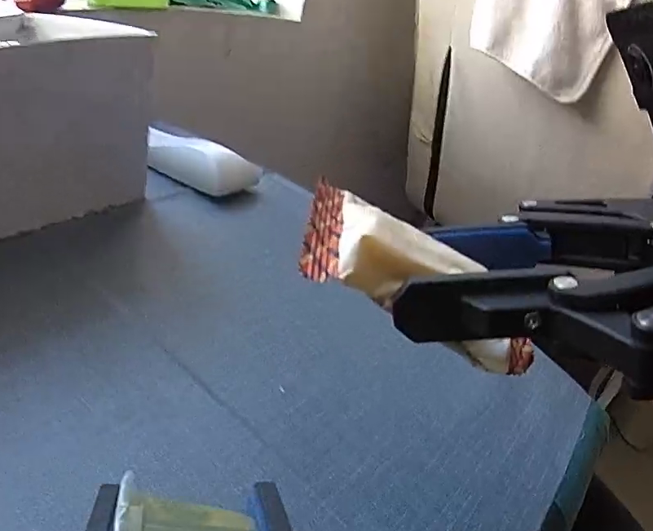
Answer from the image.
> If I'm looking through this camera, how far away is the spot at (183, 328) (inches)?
9.2 in.
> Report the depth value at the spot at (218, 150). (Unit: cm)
37.1 cm.
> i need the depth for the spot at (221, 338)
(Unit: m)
0.235 m.
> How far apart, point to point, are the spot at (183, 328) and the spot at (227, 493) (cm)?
9.3 cm.
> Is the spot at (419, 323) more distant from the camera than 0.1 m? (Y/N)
Y.
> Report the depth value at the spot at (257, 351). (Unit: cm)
23.5 cm.
